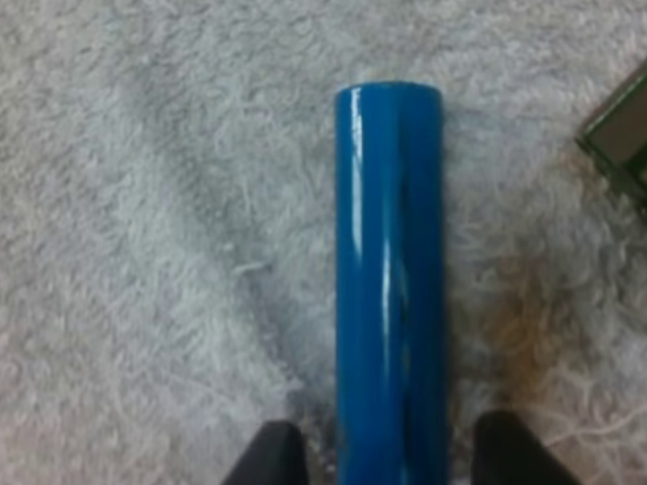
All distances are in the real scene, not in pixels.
Q: How far apart, point to point, are pixel (276, 216) and pixel (462, 275)?
A: 0.037 meters
Q: How far apart, point to point, are pixel (502, 159) and pixel (468, 112)?
A: 0.010 meters
Q: How far apart, point to point, are pixel (590, 69) and pixel (536, 49)?
A: 0.009 meters
Q: Find the depth of pixel (468, 112).
A: 0.136 meters
